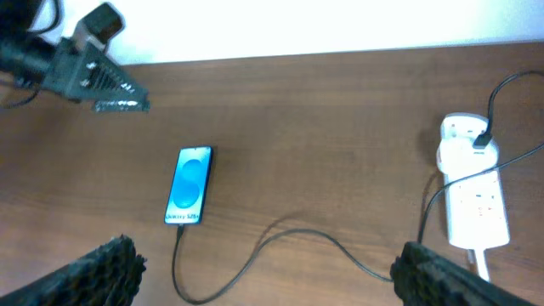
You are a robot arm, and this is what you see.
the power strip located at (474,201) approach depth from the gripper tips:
24.7 cm
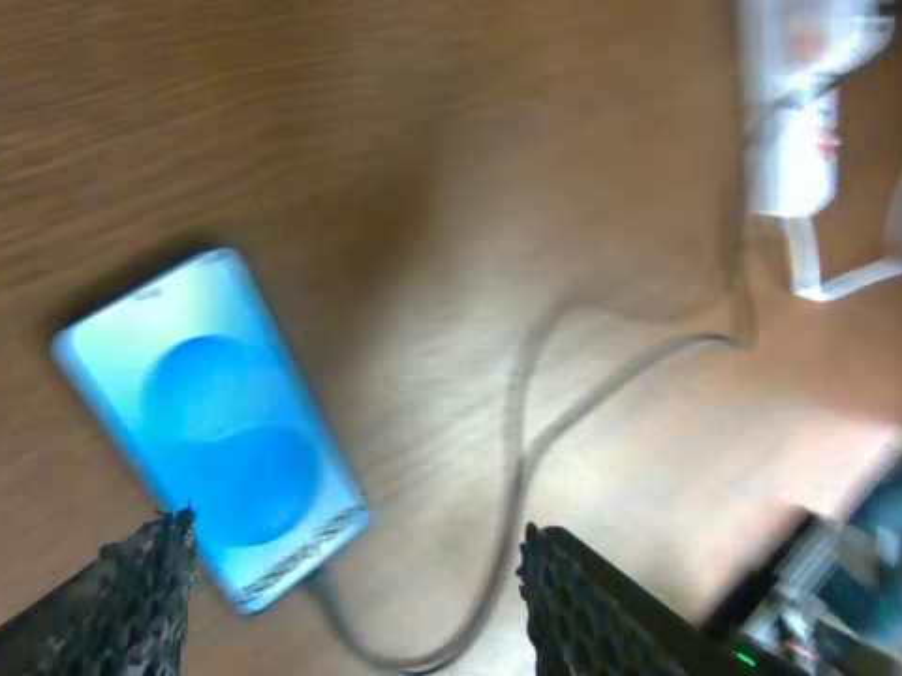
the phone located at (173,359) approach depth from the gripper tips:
13.9 cm
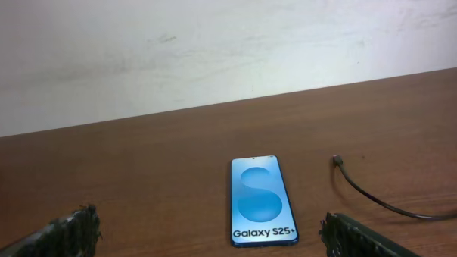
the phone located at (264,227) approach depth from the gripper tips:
13.9 cm
